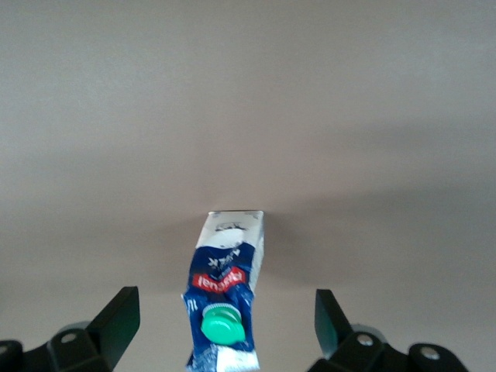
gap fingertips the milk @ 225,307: 3in
